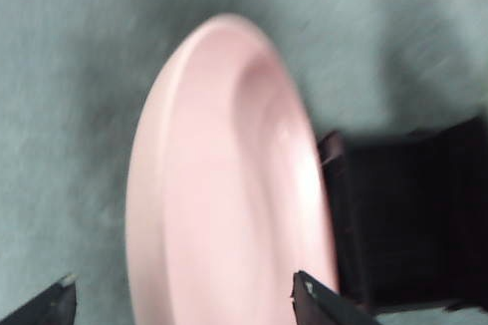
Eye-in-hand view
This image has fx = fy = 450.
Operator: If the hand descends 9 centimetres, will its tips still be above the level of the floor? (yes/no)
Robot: yes
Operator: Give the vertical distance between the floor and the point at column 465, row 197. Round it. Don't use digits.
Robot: four centimetres
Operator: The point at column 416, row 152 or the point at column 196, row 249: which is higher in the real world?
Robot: the point at column 196, row 249
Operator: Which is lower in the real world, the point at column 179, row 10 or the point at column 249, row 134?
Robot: the point at column 179, row 10
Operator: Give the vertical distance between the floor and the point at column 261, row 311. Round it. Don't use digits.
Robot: four centimetres
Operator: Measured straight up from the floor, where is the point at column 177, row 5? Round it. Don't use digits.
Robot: zero centimetres
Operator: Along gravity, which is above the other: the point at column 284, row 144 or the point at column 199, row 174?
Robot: the point at column 199, row 174
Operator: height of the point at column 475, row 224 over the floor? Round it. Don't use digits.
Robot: four centimetres
